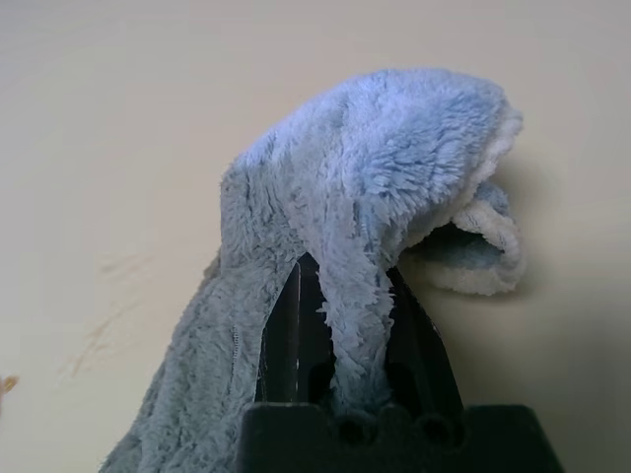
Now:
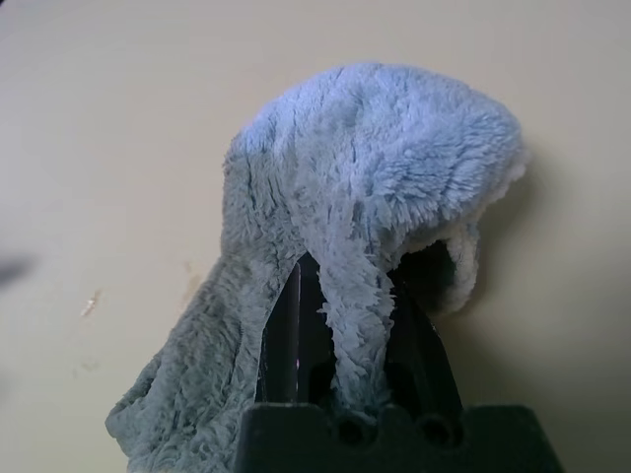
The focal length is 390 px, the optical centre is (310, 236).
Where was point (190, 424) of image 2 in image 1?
moved
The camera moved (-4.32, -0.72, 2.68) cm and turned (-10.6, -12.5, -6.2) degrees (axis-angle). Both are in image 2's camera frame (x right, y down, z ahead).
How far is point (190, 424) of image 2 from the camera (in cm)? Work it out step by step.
Same point in image 1: it moved, so can't triangulate
Estimated depth ≈ 11.1 cm
